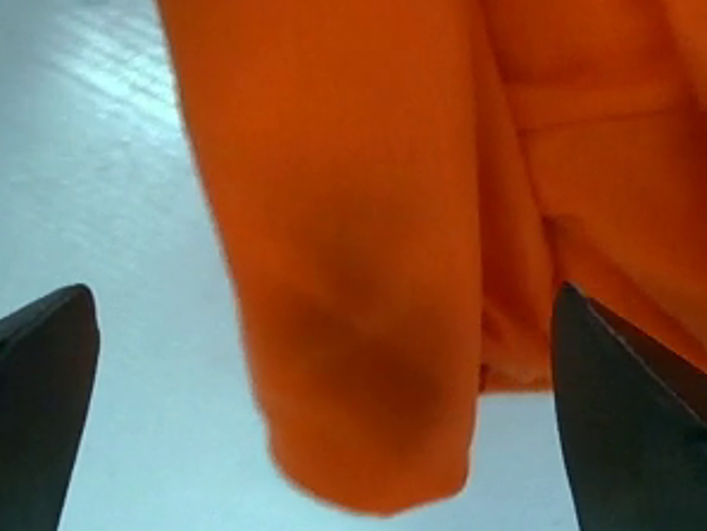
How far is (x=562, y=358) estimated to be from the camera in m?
0.14

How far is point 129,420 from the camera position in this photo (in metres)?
0.27

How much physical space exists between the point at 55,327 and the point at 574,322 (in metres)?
0.07

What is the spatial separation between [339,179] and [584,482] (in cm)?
8.7

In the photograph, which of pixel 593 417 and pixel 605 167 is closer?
pixel 593 417

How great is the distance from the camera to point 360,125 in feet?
0.63

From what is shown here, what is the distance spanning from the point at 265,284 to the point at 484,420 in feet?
0.27

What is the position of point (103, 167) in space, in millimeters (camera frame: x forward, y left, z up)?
(249, 67, 26)

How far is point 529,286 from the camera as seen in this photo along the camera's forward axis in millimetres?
225

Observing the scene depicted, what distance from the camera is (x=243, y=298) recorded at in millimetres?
214

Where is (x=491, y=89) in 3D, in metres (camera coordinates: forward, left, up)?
(0.208, -0.031, 0.039)

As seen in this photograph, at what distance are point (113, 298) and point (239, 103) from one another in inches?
3.56

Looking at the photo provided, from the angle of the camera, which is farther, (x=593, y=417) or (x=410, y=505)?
(x=410, y=505)

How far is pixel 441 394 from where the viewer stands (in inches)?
8.17

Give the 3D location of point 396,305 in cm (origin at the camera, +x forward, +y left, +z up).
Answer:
(20.3, -0.9, -0.8)

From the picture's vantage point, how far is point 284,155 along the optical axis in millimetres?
194

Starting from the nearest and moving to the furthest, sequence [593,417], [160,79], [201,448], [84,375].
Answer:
[593,417], [84,375], [160,79], [201,448]

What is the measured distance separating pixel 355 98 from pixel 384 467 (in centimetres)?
8.2

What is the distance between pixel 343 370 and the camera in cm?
21.0

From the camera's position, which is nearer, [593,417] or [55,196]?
[593,417]

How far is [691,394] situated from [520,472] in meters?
0.16

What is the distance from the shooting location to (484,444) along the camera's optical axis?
10.12 inches

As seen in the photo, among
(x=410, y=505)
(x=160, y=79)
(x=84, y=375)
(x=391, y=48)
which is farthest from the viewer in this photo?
(x=160, y=79)
